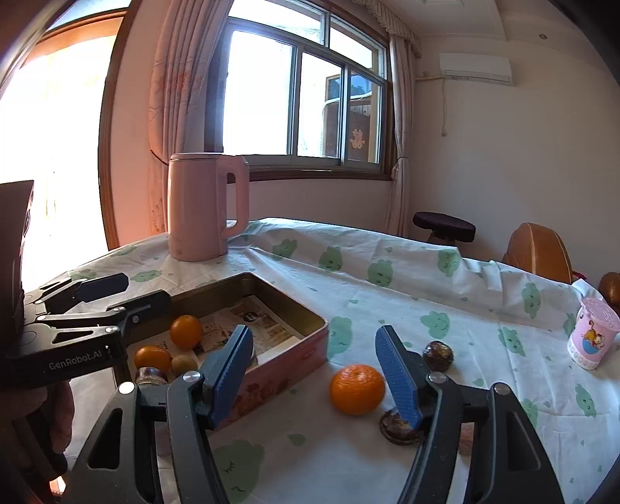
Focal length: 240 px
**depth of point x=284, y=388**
19.2 centimetres

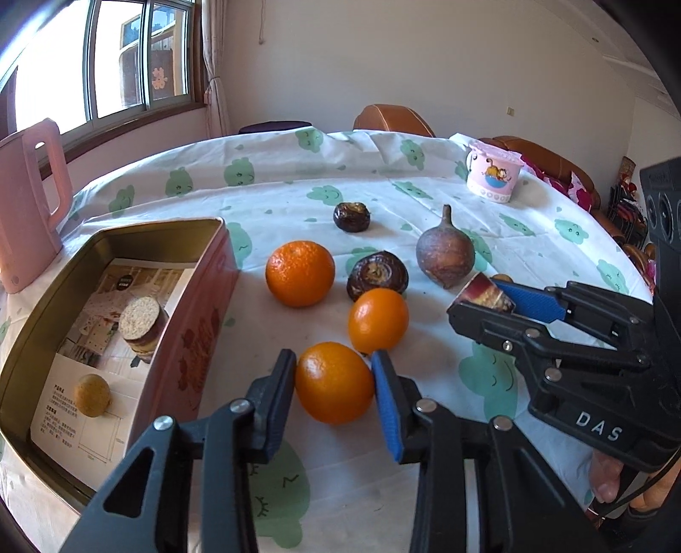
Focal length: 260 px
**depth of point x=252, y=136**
33.8 centimetres

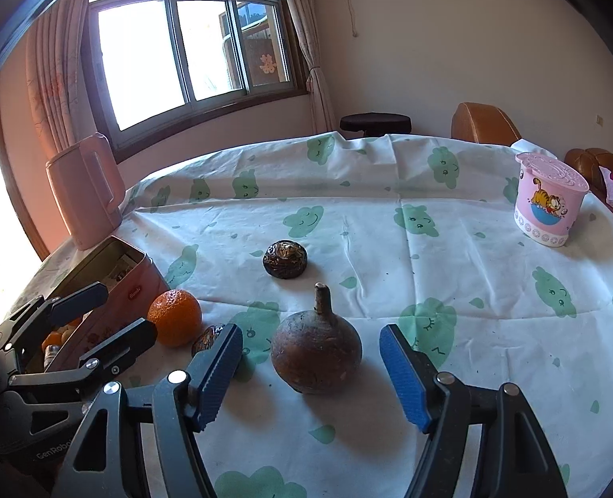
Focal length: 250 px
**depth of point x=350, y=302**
17.6 centimetres

